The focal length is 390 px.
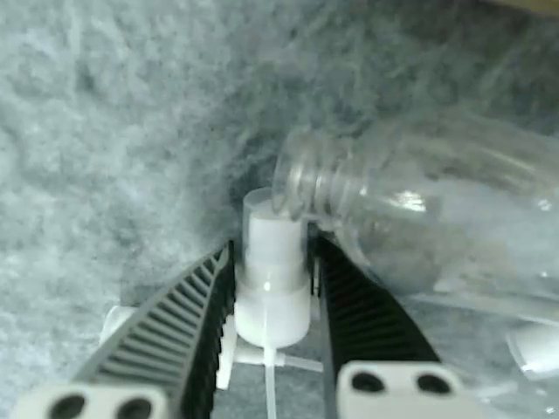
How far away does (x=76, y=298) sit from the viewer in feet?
0.471

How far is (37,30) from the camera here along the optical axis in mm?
100

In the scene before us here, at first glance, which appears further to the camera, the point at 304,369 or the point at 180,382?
the point at 304,369

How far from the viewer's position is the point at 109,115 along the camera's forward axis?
11.0 cm

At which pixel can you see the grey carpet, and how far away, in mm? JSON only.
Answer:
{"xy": [105, 132], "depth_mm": 112}

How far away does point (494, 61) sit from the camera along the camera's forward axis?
9.9cm

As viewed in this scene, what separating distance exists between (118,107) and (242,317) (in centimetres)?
7.1

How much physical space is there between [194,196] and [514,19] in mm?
97

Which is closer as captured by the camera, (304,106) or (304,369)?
(304,106)

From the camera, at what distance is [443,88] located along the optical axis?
3.98 inches

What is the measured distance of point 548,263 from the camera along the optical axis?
0.382 feet

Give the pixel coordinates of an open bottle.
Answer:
[437,236]

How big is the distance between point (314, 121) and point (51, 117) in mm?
73

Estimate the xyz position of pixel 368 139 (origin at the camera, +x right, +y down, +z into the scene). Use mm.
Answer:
(25, -20, 109)

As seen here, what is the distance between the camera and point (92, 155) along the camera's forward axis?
0.380 feet

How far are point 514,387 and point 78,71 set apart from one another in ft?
0.613

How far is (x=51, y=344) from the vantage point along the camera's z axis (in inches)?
6.16

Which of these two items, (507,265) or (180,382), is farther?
(507,265)

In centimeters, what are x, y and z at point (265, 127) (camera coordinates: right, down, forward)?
(-0.4, -2.4, 11.0)
